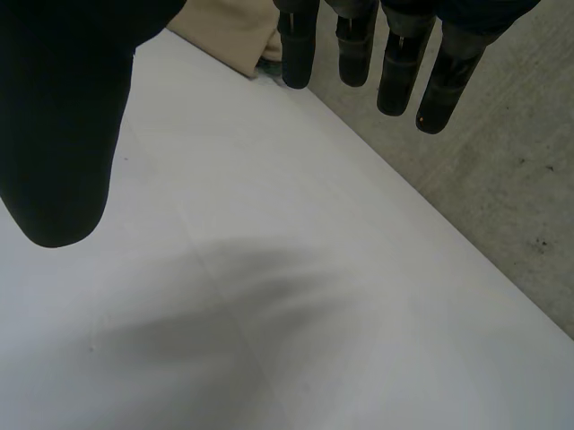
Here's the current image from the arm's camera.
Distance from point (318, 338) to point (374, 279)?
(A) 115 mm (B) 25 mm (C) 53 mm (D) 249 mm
(A) 115 mm
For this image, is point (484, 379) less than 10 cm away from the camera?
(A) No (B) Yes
(A) No
